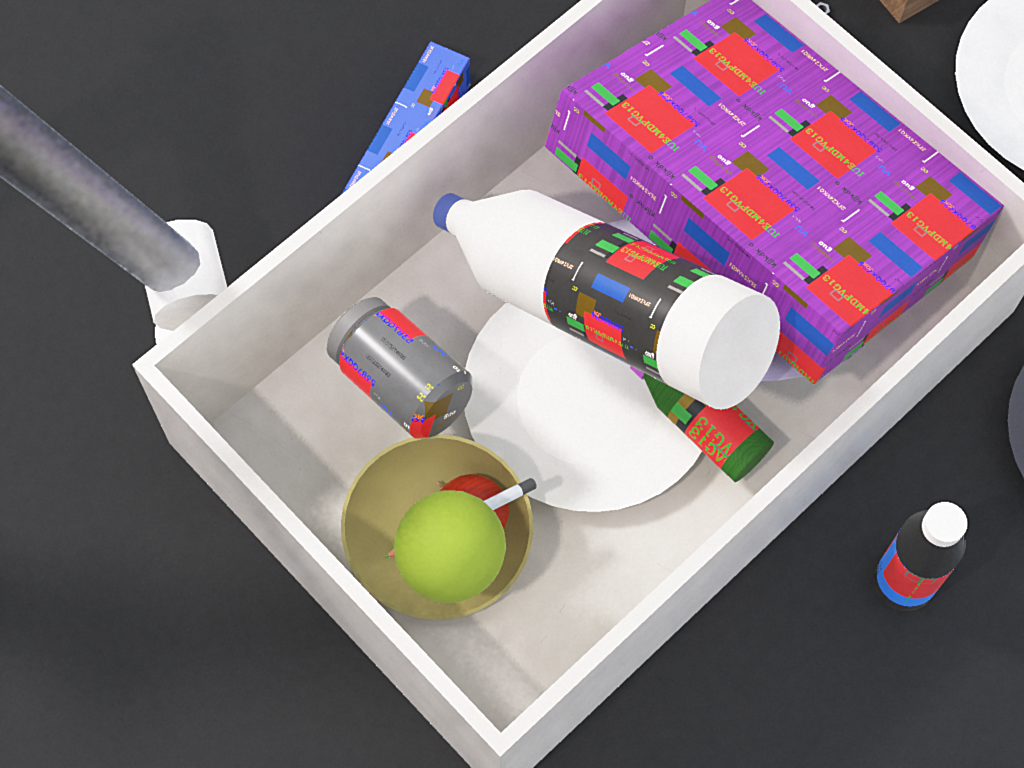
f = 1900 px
The direct distance between the jar near (400, 367) and the bottle near (921, 557) works out to 0.41 m.
The box near (772, 176) sits 1.47 m from the camera.
Looking at the jar near (400, 367) and point (374, 80), the one further back is point (374, 80).
From the lens, the bottle near (921, 557) is about 1.41 m away.
From where the picture was taken, point (951, 324) is about 1.43 m away.
